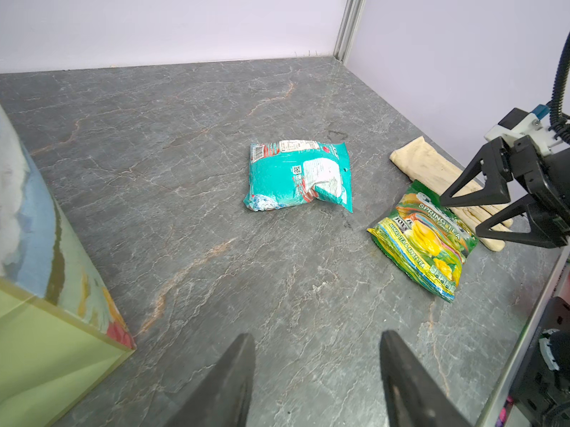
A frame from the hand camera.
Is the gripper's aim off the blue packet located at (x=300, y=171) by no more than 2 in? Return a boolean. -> true
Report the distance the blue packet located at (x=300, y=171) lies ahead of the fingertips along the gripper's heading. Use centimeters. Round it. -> 26 cm
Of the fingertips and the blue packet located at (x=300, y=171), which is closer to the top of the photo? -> the blue packet located at (x=300, y=171)
